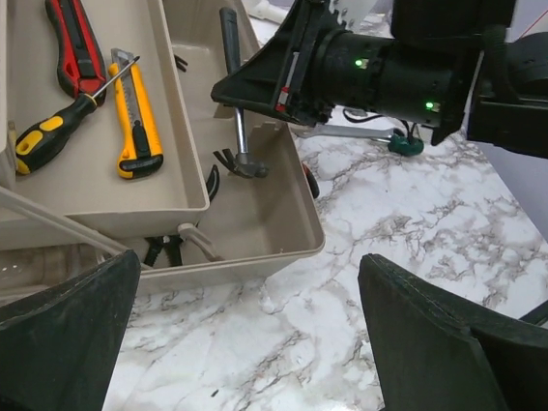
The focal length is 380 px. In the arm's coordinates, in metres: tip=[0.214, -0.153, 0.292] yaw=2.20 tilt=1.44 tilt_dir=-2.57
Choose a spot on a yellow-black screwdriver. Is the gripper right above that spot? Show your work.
Yellow-black screwdriver: pixel (51, 133)
Spot straight below the gripper: (160, 374)
Gap right in the image ≈ -0.121 m
Gap up in the image ≈ 0.143 m
Image right, in the arm's axes = (cos(yaw), sin(yaw)) = (cos(2.20), sin(2.20)) = (-0.589, 0.808)
Image up, in the arm's axes = (-sin(yaw), cos(yaw)) = (-0.808, -0.589)
Move = gap right × image right + gap up × image up = -0.121 × (-0.589, 0.808) + 0.143 × (-0.808, -0.589) = (-0.044, -0.182) m
Target = tip + move = (0.214, -0.153) + (-0.044, -0.182) = (0.170, -0.335) m
Distance to move = √((-0.044)² + (-0.182)²) = 0.187 m
Lined up (within 0.02 m)? 0.187 ≥ 0.02, so no
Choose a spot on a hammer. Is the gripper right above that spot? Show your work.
Hammer: pixel (237, 124)
Spot straight below the gripper: (160, 374)
Gap right in the image ≈ 0.025 m
Gap up in the image ≈ 0.199 m
Image right, in the arm's axes = (cos(yaw), sin(yaw)) = (cos(2.20), sin(2.20)) = (-0.589, 0.808)
Image up, in the arm's axes = (-sin(yaw), cos(yaw)) = (-0.808, -0.589)
Move = gap right × image right + gap up × image up = 0.025 × (-0.589, 0.808) + 0.199 × (-0.808, -0.589) = (-0.176, -0.097) m
Target = tip + move = (0.214, -0.153) + (-0.176, -0.097) = (0.038, -0.250) m
Distance to move = √((-0.176)² + (-0.097)²) = 0.201 m
Lined up (within 0.02 m)? 0.201 ≥ 0.02, so no
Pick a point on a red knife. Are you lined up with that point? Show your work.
Red knife: pixel (71, 32)
Spot straight below the gripper: (160, 374)
Gap right in the image ≈ -0.138 m
Gap up in the image ≈ 0.266 m
Image right, in the arm's axes = (cos(yaw), sin(yaw)) = (cos(2.20), sin(2.20)) = (-0.589, 0.808)
Image up, in the arm's axes = (-sin(yaw), cos(yaw)) = (-0.808, -0.589)
Move = gap right × image right + gap up × image up = -0.138 × (-0.589, 0.808) + 0.266 × (-0.808, -0.589) = (-0.134, -0.268) m
Target = tip + move = (0.214, -0.153) + (-0.134, -0.268) = (0.080, -0.421) m
Distance to move = √((-0.134)² + (-0.268)²) = 0.300 m
Lined up (within 0.02 m)? 0.300 ≥ 0.02, so no
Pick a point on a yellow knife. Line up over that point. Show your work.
Yellow knife: pixel (133, 124)
Spot straight below the gripper: (160, 374)
Gap right in the image ≈ -0.066 m
Gap up in the image ≈ 0.180 m
Image right, in the arm's axes = (cos(yaw), sin(yaw)) = (cos(2.20), sin(2.20)) = (-0.589, 0.808)
Image up, in the arm's axes = (-sin(yaw), cos(yaw)) = (-0.808, -0.589)
Move = gap right × image right + gap up × image up = -0.066 × (-0.589, 0.808) + 0.180 × (-0.808, -0.589) = (-0.107, -0.159) m
Target = tip + move = (0.214, -0.153) + (-0.107, -0.159) = (0.107, -0.312) m
Distance to move = √((-0.107)² + (-0.159)²) = 0.192 m
Lined up before moving (within 0.02 m)? 0.192 ≥ 0.02, so no
